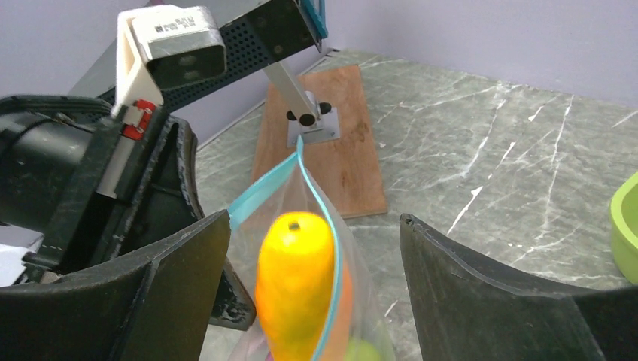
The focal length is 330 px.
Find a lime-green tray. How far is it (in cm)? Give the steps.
Pixel: (623, 207)
Opposite edges: (624, 183), (624, 274)
Apparent size = 274 - 183 = 91 px
Physical size: about 9.5 cm
Distance from the camera = focal length * physical size / apparent size = 330 * 9.5 / 91 = 34.5 cm
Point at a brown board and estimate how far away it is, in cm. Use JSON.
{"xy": [341, 161], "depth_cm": 55.3}
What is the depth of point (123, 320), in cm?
7.3
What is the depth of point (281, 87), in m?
0.509
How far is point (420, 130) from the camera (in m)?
0.581
